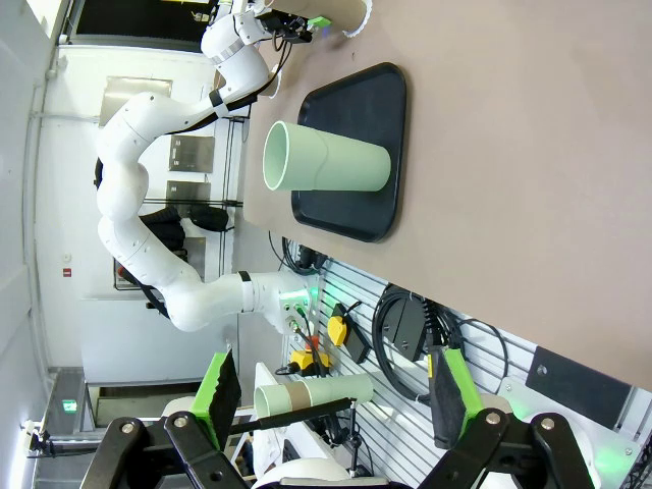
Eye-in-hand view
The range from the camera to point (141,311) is 3.81 m.
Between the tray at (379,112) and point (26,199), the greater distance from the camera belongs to point (26,199).
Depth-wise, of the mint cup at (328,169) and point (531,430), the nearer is point (531,430).
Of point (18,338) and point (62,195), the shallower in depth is point (18,338).
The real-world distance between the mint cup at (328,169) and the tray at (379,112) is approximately 0.15 m.
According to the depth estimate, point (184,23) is 3.53 m from the camera.
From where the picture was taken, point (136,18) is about 3.25 m away.
